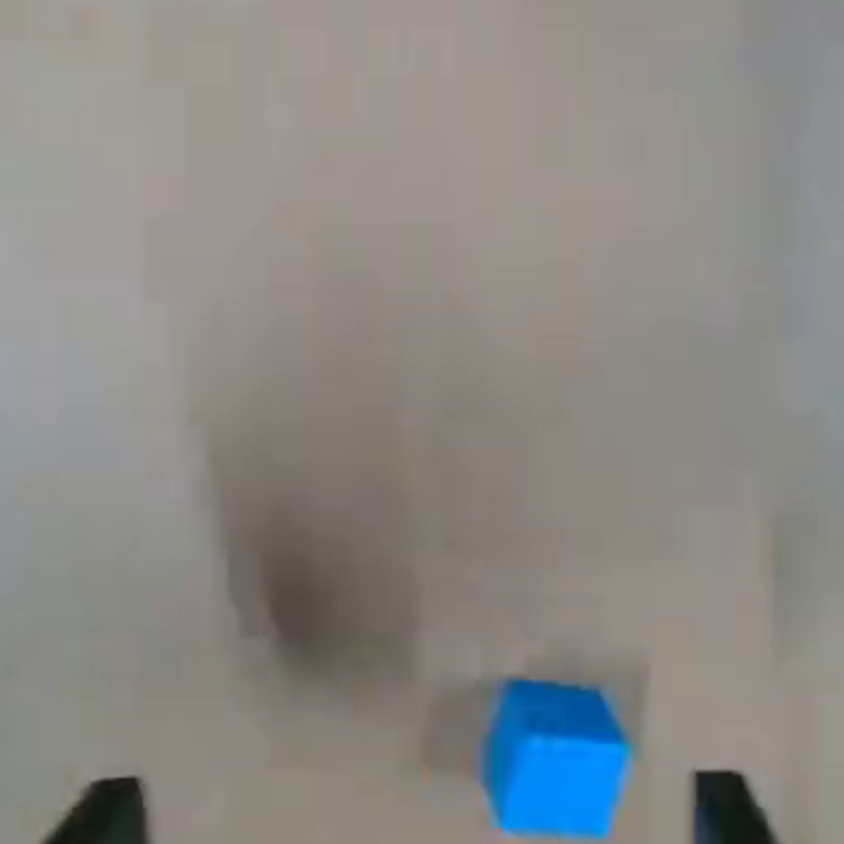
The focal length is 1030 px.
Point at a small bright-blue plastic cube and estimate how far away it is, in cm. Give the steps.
Pixel: (554, 742)
Edge pixels: (548, 834), (565, 687)
Span in pixels = √((565 − 548)² + (834 − 687)²) = 148 px
Real span ≈ 2.8 cm
Depth = focal length × real span / span in pixels = 1030 × 2.8 / 148 = 19.5 cm
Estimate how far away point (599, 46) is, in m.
0.17
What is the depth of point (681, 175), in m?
0.18
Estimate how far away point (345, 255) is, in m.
0.17
